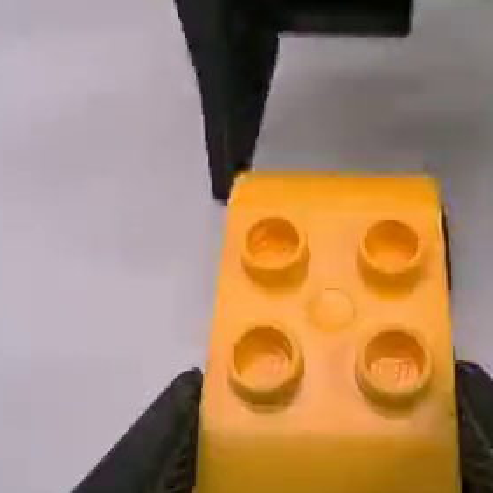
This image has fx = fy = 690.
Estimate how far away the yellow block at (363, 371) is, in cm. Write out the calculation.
Actual size ~ 3.1 cm
Edge pixels: (207, 371), (453, 371)
Size in the image = 453 - 207 = 246 px
Distance = focal length * actual size / size in the image = 690 * 3.1 / 246 = 8.7 cm
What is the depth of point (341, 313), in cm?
9.1
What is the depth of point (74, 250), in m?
0.273
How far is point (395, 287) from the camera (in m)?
0.092
